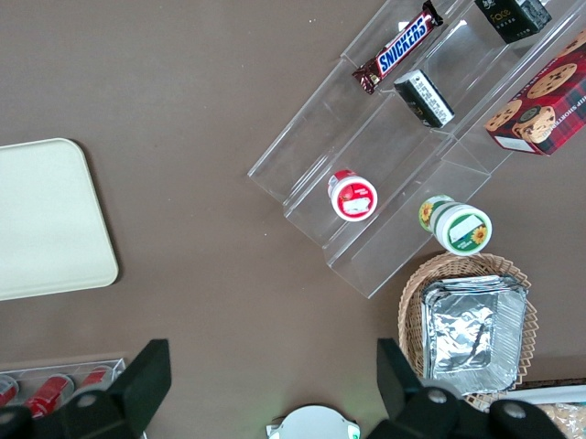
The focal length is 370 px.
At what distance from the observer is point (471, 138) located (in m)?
0.542

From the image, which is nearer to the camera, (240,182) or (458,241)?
(458,241)

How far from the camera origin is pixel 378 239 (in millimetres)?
581

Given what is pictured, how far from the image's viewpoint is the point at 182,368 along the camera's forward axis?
692 millimetres

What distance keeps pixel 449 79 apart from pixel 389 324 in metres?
0.435

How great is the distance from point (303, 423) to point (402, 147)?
1.827 feet

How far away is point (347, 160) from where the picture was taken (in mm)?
588

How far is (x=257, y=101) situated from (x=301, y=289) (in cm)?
33.2

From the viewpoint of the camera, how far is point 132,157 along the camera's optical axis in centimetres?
58.4

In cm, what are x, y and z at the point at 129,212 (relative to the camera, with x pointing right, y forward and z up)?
(-28.2, 60.9, 0.7)

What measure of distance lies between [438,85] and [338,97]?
0.498 feet

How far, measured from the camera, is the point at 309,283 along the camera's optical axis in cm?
65.3

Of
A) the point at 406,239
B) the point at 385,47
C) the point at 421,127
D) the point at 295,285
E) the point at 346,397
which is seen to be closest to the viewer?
the point at 385,47

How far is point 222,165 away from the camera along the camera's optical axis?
0.591m

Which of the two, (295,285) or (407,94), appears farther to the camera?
(295,285)

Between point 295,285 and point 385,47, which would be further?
point 295,285

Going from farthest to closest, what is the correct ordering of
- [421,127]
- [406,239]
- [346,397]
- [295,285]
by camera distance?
[346,397], [295,285], [421,127], [406,239]

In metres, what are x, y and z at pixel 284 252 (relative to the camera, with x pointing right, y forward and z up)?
(-0.025, 0.636, -0.063)

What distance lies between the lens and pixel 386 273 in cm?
52.2

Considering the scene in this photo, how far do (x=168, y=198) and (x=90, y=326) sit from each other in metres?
0.292

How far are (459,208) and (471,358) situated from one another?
14.72 inches

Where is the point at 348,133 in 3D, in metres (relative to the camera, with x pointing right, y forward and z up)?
(0.080, 0.582, 0.133)

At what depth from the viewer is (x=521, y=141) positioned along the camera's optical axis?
0.412 metres
